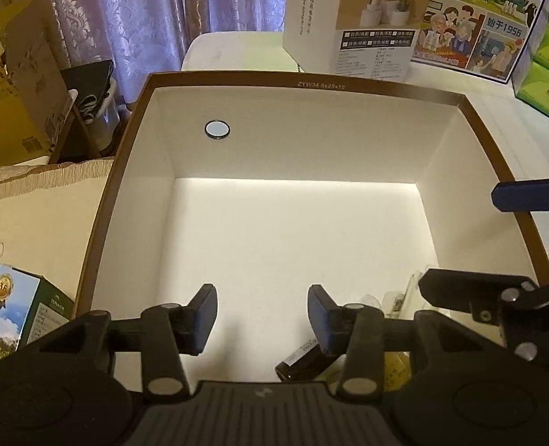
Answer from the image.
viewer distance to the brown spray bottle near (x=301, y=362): 8.2 inches
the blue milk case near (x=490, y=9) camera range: 13.7 inches
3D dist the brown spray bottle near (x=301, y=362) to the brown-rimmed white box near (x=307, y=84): 7.5 inches
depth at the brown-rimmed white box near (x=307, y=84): 8.6 inches
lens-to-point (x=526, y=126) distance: 15.7 inches
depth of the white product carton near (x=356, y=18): 11.9 inches
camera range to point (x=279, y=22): 47.4 inches
